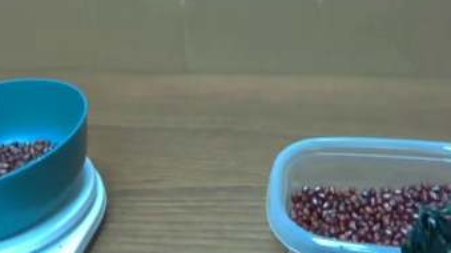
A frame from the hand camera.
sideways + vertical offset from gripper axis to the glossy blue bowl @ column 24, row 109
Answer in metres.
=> Aligning the claw with the glossy blue bowl @ column 24, row 109 in the gripper's frame takes 0.17 metres left and 0.13 metres down.
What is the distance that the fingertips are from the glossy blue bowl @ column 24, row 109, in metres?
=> The Euclidean distance from the gripper fingertips to the glossy blue bowl @ column 24, row 109 is 0.36 metres.
